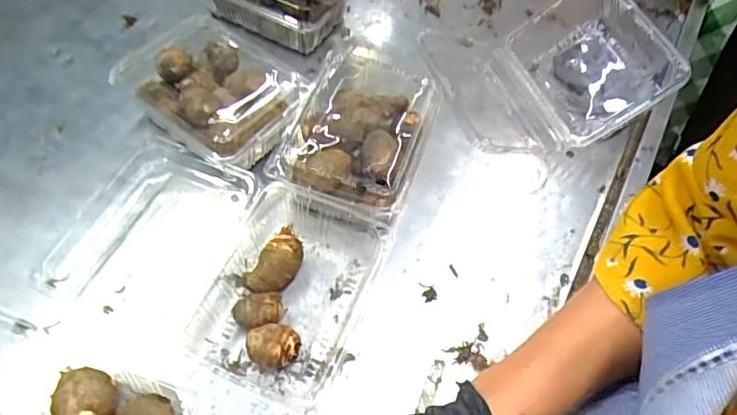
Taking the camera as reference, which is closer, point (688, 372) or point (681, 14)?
point (688, 372)

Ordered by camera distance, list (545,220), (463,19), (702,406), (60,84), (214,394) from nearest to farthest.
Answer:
(702,406) < (214,394) < (545,220) < (60,84) < (463,19)

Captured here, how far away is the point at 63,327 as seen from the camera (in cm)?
45.8

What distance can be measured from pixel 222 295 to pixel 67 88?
0.336 metres

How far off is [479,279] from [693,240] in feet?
0.667

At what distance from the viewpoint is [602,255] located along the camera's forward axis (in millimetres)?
368

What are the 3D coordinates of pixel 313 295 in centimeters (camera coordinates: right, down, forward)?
(-5.0, 8.1, 48.8)

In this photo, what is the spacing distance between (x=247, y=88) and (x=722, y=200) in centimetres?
43.4

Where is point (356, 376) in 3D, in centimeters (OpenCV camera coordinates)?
(-1.1, 14.4, 44.9)

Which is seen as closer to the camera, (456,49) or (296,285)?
(296,285)

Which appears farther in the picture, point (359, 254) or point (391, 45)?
point (391, 45)

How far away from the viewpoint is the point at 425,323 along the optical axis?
47.9 cm

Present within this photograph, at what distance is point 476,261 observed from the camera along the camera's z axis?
1.684 feet

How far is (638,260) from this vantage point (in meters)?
0.345

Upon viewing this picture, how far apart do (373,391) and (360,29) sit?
471 millimetres

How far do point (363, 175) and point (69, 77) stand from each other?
39.0cm

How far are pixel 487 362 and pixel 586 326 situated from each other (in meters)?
0.150

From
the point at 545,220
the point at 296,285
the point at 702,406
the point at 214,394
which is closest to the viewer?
the point at 702,406

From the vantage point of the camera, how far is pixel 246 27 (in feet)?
2.200

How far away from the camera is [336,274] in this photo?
19.69 inches

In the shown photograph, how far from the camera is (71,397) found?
0.387m

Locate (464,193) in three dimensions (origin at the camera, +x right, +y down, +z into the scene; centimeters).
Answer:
(10.3, -1.5, 56.8)

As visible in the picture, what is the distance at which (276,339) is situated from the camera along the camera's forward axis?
42.6 centimetres
